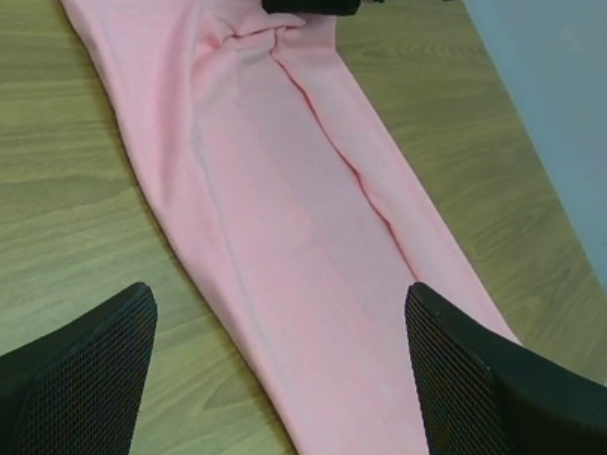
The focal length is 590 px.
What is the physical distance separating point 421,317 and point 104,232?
8.81 inches

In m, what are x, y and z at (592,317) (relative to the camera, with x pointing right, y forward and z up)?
(0.338, 0.684, -0.105)

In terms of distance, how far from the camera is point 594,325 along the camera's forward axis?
68.1 centimetres

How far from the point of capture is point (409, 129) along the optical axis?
0.558 meters

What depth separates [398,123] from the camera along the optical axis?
1.801ft

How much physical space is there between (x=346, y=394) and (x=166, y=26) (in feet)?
0.874

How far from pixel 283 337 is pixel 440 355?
0.257 meters

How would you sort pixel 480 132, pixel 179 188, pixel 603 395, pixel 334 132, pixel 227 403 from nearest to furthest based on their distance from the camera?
pixel 603 395, pixel 227 403, pixel 179 188, pixel 334 132, pixel 480 132

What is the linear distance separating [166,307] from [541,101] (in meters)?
0.636

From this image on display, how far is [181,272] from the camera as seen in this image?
333mm

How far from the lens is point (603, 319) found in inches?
27.67

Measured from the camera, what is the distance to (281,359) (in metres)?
0.355

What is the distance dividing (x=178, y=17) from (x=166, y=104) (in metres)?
0.073

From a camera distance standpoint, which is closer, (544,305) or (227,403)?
(227,403)

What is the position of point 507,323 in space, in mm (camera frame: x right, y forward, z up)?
(190, 549, -90)

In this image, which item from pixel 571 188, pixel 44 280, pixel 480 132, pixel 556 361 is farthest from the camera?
pixel 571 188

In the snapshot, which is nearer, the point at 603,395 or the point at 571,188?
the point at 603,395

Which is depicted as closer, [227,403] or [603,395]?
[603,395]

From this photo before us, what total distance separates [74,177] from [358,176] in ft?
0.768

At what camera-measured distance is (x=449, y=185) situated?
57.0cm

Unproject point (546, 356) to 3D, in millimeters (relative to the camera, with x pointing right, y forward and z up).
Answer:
(238, 576, -127)

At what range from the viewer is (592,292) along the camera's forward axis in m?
0.712

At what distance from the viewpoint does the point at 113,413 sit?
4.57 inches
